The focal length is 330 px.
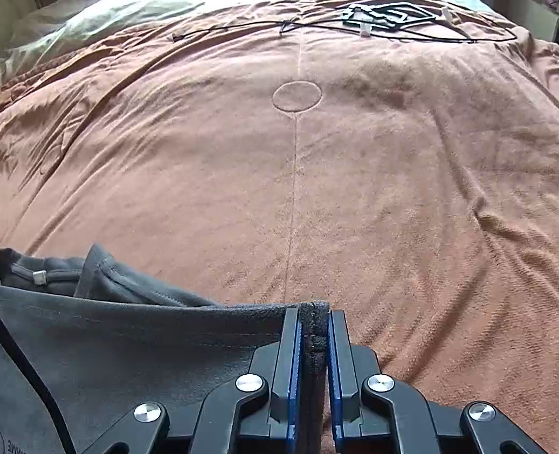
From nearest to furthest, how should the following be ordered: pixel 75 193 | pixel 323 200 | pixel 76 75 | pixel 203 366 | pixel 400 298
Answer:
pixel 203 366, pixel 400 298, pixel 323 200, pixel 75 193, pixel 76 75

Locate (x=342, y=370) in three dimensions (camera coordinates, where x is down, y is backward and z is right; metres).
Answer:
(0.039, -0.086, 0.016)

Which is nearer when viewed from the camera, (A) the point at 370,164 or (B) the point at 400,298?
(B) the point at 400,298

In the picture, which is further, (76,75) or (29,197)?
(76,75)

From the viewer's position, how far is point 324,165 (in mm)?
310

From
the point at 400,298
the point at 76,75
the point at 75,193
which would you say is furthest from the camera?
the point at 76,75

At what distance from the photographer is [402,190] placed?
0.913ft

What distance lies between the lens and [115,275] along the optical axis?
234mm

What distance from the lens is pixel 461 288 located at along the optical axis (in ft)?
0.703

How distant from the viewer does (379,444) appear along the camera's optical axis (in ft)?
0.214

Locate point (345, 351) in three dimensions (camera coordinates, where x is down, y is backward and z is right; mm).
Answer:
(37, -95, 19)

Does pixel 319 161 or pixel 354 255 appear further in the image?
pixel 319 161

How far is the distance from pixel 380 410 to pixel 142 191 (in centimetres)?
32.6

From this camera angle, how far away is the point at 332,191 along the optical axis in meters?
0.291

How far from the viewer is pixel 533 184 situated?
0.258 meters

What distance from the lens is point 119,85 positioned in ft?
1.554

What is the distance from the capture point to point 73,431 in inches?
6.61

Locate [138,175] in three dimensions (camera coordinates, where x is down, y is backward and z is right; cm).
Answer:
(-5.7, -35.6, -15.7)

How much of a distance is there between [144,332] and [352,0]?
2.300 ft

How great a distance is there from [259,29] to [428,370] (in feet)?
1.906

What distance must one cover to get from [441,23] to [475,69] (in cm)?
22.7

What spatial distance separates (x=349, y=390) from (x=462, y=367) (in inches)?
5.84

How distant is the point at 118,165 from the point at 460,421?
41.3 centimetres
